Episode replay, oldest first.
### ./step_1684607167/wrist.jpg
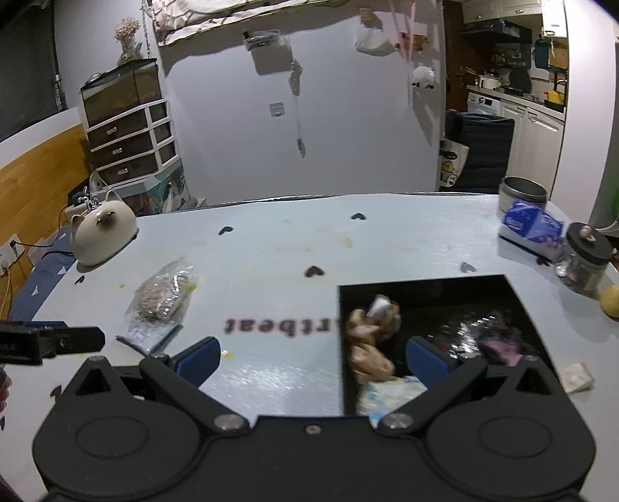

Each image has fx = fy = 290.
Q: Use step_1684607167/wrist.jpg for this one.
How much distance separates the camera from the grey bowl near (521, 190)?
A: 486 millimeters
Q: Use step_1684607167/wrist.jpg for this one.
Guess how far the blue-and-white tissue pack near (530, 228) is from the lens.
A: 398 millimeters
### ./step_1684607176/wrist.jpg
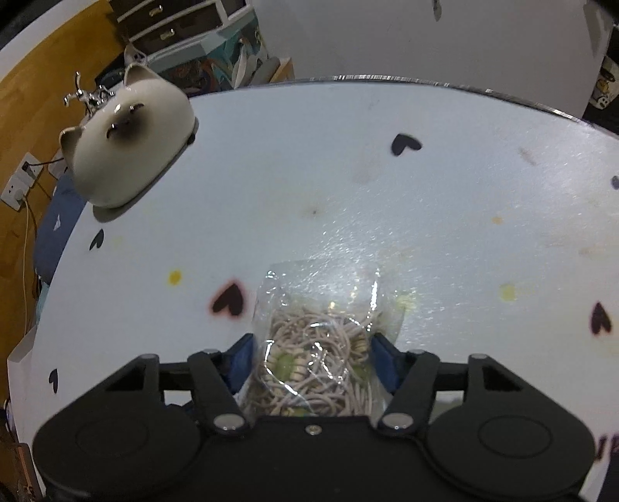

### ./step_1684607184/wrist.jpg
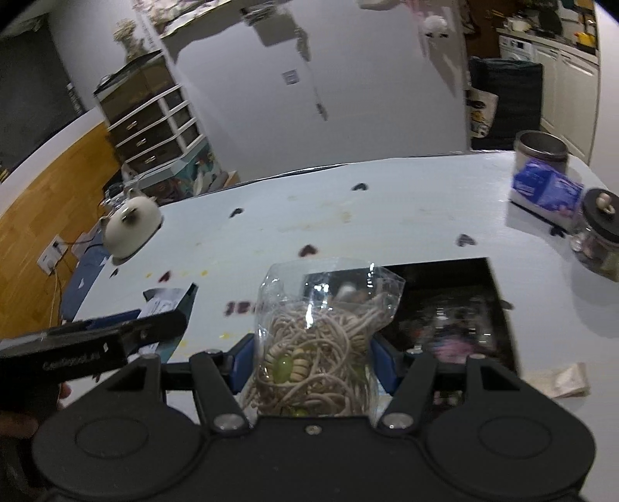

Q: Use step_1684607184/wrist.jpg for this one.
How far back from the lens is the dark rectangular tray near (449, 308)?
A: 291 millimeters
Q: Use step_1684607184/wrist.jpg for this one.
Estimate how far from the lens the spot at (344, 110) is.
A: 1049 millimeters
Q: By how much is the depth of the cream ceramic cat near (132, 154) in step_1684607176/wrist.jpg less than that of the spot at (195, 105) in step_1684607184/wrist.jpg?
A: 839 millimeters
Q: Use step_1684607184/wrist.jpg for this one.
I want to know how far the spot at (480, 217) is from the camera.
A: 392 millimeters
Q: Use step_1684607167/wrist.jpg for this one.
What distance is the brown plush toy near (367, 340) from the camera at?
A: 267 millimeters
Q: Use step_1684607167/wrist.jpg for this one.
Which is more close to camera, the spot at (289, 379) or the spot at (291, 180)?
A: the spot at (289, 379)
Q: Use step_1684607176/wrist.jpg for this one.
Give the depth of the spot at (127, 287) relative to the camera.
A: 238 millimeters
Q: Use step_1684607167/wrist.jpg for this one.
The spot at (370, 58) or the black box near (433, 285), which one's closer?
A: the black box near (433, 285)
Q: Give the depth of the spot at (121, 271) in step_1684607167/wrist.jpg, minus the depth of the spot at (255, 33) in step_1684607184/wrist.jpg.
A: -337 millimeters
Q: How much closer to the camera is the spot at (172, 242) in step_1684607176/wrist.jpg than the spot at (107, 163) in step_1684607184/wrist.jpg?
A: 925 millimeters
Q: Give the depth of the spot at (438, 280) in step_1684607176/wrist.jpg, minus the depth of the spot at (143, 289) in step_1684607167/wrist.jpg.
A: -208 millimeters
